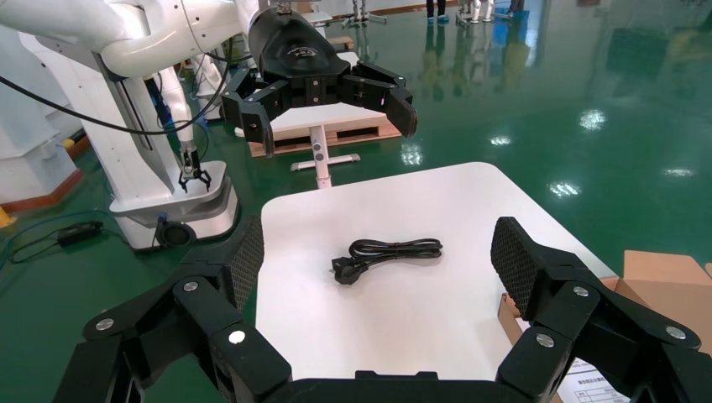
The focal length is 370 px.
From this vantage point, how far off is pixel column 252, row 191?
245 centimeters
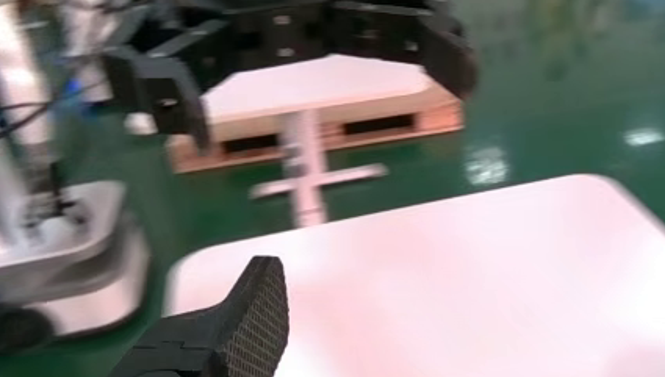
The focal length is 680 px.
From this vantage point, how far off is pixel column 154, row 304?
217 centimeters
